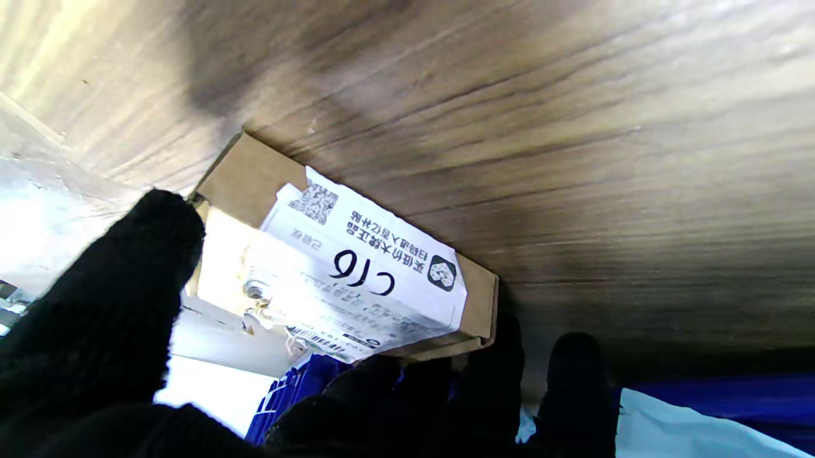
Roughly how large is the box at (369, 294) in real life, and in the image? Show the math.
True size ≈ 9.5 cm
Edges: (193, 200), (472, 350)
Size in the image = √((472 − 193)² + (350 − 200)²) = 317 px
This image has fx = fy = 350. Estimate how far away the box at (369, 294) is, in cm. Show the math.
Distance from the camera = focal length × true size / size in the image = 350 × 9.5 / 317 = 10.5 cm
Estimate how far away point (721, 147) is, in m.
0.075
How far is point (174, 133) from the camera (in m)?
0.127
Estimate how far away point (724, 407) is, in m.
0.133
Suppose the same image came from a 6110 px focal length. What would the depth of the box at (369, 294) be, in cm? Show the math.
Distance from the camera = focal length × true size / size in the image = 6110 × 9.5 / 317 = 183.1 cm
